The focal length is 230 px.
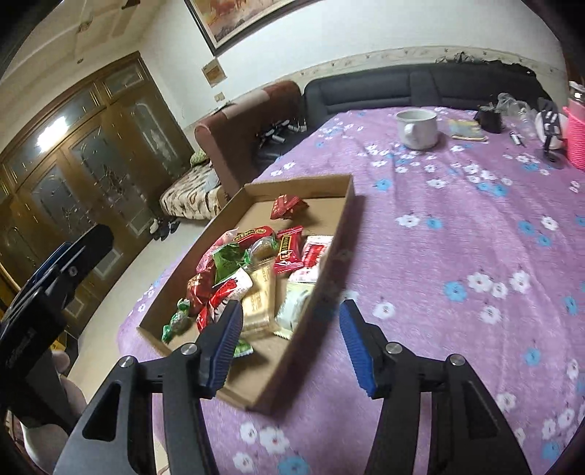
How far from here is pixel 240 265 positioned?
0.261 metres

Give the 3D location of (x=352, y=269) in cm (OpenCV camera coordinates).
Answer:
(6.4, 2.5, 23.1)

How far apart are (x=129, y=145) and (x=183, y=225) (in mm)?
1431

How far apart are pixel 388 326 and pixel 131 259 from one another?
3.207m

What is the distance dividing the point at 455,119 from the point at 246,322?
617 millimetres

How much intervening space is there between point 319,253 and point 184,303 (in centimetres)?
17.3

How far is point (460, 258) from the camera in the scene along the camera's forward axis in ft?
0.597

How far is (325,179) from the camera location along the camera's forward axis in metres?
0.317

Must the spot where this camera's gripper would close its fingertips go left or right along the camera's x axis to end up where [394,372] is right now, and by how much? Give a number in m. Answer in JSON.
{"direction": "right", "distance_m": 0.035}

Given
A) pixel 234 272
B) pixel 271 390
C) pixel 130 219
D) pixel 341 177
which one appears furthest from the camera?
pixel 130 219

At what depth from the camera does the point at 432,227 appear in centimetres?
22.2

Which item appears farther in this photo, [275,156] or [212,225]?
[275,156]

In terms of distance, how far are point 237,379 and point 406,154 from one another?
16.86 inches

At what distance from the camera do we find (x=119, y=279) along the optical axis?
225.1cm

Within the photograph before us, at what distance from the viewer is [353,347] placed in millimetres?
93

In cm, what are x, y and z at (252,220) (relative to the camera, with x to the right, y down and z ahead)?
(-6.6, -4.3, 37.1)

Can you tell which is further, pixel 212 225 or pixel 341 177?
pixel 212 225

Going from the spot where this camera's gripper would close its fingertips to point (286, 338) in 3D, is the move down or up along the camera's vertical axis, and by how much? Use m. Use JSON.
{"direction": "down", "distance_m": 0.047}

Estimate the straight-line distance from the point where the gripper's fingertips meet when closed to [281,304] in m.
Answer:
0.079

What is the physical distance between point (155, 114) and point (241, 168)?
234.6 cm

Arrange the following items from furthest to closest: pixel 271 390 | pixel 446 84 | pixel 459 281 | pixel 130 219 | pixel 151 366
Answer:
pixel 130 219, pixel 446 84, pixel 459 281, pixel 271 390, pixel 151 366

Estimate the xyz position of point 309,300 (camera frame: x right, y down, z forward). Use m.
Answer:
(0.015, 0.045, 0.181)

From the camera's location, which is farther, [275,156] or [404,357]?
[275,156]

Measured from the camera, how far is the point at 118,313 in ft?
5.692

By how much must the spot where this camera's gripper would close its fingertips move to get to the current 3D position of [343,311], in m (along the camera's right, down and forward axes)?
(0.027, -0.002, -0.016)

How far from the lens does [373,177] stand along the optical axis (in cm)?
33.0

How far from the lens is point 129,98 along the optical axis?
1.965 meters
